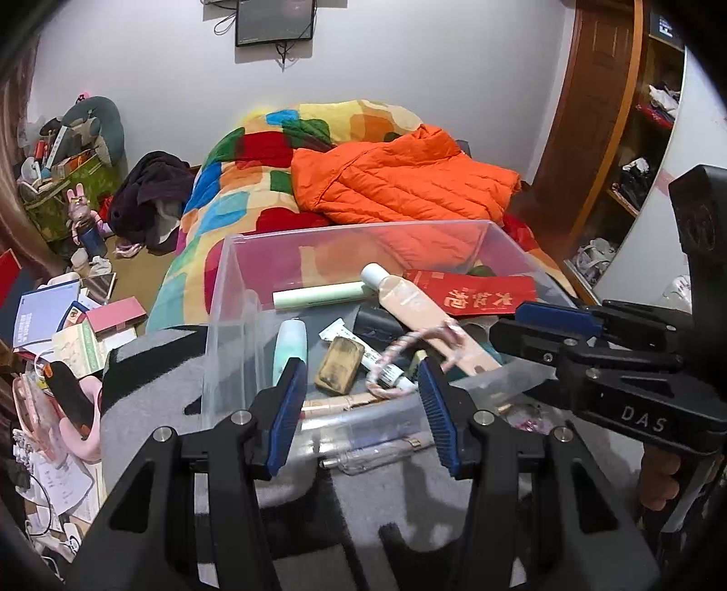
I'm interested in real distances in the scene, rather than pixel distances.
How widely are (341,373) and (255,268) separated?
0.382 ft

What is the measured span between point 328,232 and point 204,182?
0.58 m

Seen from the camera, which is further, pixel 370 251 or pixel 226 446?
pixel 370 251

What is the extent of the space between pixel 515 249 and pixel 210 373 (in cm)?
25.9

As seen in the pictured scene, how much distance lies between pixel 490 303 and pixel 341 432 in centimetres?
15.0

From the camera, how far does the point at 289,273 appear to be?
242 millimetres

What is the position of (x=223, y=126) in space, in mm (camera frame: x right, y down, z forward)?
(-803, -956, 1240)

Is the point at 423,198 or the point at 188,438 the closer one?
the point at 188,438

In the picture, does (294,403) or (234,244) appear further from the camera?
(234,244)

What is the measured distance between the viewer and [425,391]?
10.0cm

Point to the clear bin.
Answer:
(218,291)

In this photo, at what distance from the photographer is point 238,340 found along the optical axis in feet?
0.61

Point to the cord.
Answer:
(408,341)

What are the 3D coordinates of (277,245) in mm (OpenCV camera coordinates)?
(-71, -40, 219)

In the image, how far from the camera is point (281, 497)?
0.14m

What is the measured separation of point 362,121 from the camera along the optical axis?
723mm

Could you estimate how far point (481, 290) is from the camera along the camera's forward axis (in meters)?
0.22

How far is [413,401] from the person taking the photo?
0.12 meters

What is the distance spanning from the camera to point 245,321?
0.22 metres
